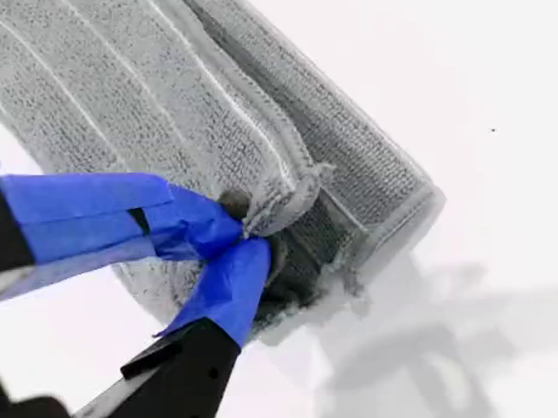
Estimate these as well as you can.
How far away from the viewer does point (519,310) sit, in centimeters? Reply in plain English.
Point (519,310) is at a depth of 16.2 centimeters.
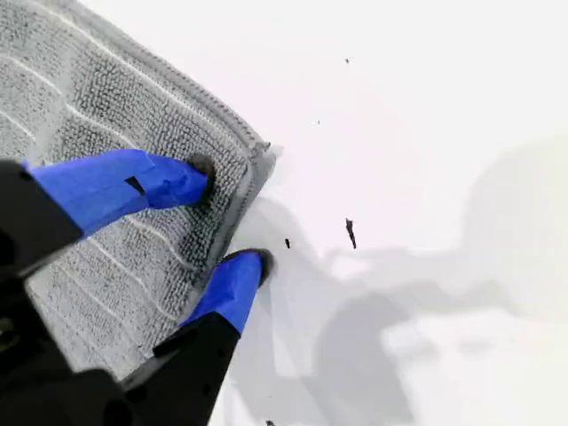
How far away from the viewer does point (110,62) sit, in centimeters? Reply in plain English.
Point (110,62) is at a depth of 15.7 centimeters.
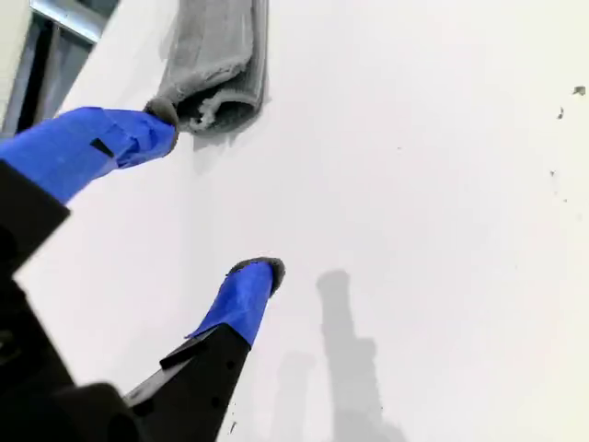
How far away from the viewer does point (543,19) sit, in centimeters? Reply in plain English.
Point (543,19) is at a depth of 15.6 centimeters.
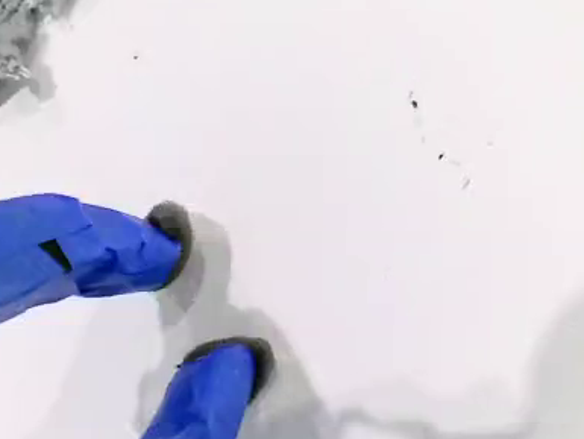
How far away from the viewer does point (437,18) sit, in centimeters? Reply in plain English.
Point (437,18) is at a depth of 12.8 centimeters.
